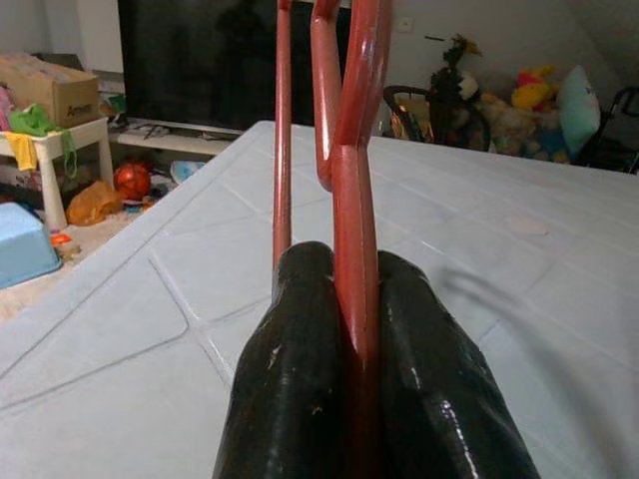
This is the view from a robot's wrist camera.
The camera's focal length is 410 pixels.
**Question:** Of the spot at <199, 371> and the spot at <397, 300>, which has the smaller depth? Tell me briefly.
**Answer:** The spot at <397, 300> is in front.

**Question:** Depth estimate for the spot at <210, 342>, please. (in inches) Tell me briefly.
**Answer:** It's about 9.0 inches away.

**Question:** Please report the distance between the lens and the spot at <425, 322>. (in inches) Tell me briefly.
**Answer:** 2.5 inches.

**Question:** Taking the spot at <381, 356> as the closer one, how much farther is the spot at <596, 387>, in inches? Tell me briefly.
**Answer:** The spot at <596, 387> sits 7.1 inches further back.

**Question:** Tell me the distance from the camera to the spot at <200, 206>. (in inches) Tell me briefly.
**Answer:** It's about 15.9 inches away.

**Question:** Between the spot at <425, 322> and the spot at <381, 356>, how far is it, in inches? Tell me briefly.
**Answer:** Approximately 0.4 inches.

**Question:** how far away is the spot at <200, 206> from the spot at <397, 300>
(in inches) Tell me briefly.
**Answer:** I'd say 14.4 inches.

